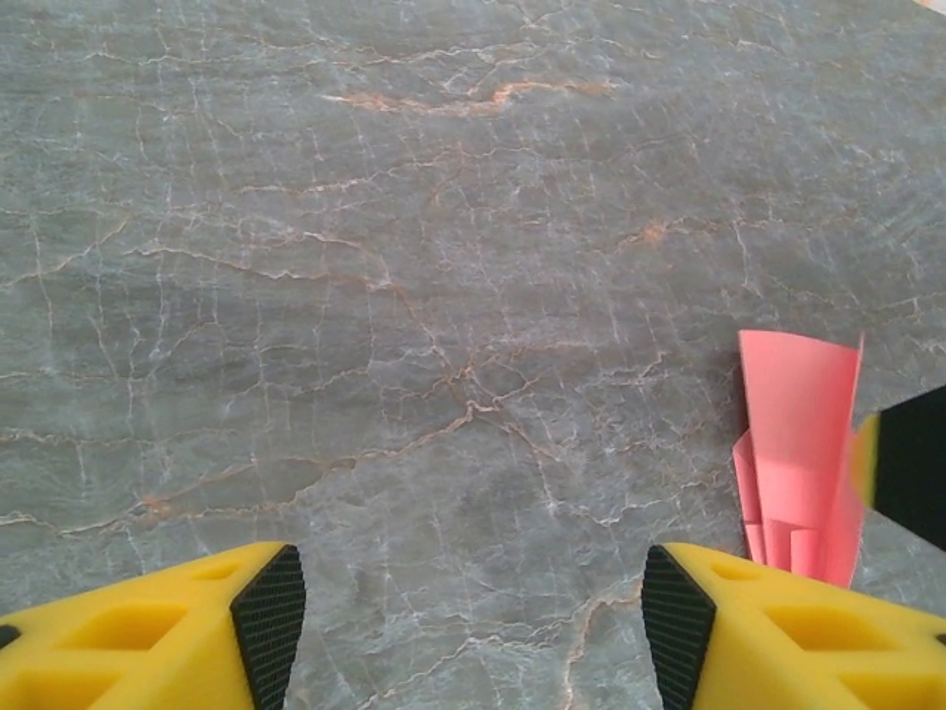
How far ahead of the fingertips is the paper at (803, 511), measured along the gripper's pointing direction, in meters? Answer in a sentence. The gripper's remaining advance to be level with the paper at (803, 511) is 0.148 m.
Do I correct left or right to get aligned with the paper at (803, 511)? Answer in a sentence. Measured against the claw, the paper at (803, 511) lies right.
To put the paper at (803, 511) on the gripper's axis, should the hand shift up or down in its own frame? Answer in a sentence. To aim directly at the paper at (803, 511), the end effector must shift, in its own frame, down.
